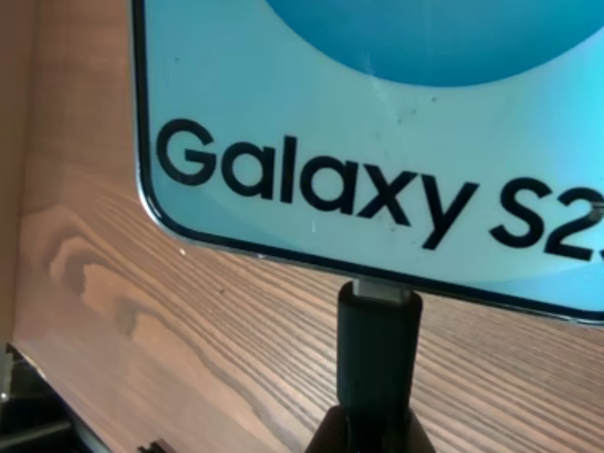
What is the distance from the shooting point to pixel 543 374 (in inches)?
10.29

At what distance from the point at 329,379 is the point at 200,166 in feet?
1.076

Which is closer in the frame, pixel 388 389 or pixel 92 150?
pixel 388 389

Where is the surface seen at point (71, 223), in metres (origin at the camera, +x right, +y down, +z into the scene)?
(-0.276, -0.003, 0.676)

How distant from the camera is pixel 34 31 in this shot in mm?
754

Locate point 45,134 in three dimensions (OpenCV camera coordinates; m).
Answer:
(-0.328, -0.119, 0.729)

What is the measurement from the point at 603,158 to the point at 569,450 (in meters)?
0.257

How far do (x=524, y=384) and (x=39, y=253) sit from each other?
0.674 m

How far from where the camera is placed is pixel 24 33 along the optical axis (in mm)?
749

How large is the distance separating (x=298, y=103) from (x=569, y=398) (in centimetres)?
25.6

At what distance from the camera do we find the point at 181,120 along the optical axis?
6.7 cm

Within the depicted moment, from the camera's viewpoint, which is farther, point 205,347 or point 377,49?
point 205,347

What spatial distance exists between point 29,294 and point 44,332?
0.068m

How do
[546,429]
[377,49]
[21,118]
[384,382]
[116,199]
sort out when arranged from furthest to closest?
[21,118], [116,199], [546,429], [384,382], [377,49]

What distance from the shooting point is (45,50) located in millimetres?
728

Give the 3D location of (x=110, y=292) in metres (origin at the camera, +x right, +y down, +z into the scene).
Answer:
(-0.208, 0.073, 0.607)

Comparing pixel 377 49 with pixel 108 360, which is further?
pixel 108 360

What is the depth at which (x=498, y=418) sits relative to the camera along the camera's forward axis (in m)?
0.280

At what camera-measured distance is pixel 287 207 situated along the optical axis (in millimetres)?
67

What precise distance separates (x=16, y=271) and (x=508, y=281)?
86.7cm

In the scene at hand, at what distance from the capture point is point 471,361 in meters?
0.292

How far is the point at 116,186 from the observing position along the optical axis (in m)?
0.593

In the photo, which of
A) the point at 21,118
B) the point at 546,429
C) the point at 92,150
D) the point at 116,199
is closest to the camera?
the point at 546,429
